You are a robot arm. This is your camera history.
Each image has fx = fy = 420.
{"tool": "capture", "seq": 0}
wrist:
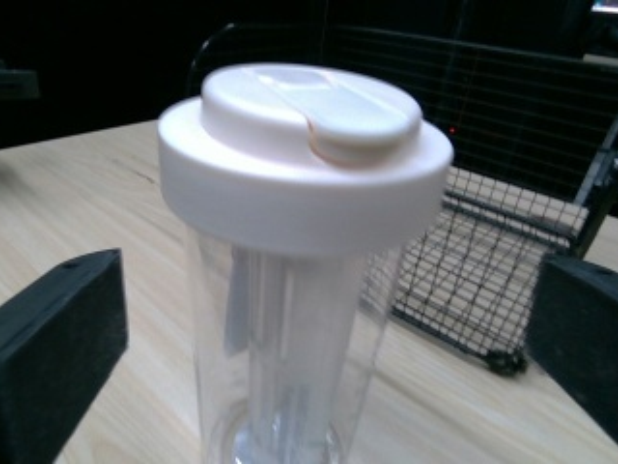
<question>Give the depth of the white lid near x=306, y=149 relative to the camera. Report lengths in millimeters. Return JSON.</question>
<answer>{"result_mm": 97}</answer>
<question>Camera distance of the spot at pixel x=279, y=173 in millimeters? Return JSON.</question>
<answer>{"result_mm": 94}</answer>
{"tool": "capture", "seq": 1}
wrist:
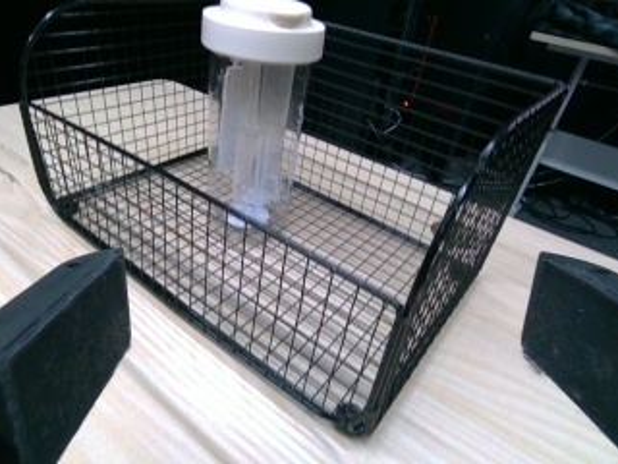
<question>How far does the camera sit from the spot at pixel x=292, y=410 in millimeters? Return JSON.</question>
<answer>{"result_mm": 242}</answer>
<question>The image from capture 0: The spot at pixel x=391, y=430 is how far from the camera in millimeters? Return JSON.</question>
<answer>{"result_mm": 231}</answer>
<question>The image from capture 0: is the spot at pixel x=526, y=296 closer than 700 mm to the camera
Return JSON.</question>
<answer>{"result": true}</answer>
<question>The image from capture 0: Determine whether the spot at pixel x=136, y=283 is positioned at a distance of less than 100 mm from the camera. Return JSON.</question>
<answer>{"result": false}</answer>
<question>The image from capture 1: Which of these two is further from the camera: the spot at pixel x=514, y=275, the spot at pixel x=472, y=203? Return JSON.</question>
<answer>{"result": "spot at pixel x=514, y=275"}</answer>
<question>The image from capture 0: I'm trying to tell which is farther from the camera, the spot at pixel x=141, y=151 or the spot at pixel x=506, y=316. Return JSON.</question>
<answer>{"result": "spot at pixel x=141, y=151"}</answer>
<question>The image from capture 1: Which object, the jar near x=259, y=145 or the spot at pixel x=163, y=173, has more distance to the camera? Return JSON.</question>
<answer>{"result": "jar near x=259, y=145"}</answer>
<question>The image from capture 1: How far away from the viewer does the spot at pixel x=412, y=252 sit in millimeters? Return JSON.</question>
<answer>{"result_mm": 389}</answer>
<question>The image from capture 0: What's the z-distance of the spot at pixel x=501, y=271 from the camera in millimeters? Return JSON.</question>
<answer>{"result_mm": 372}</answer>
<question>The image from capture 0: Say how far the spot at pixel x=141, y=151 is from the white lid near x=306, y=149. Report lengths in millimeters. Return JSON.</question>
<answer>{"result_mm": 495}</answer>
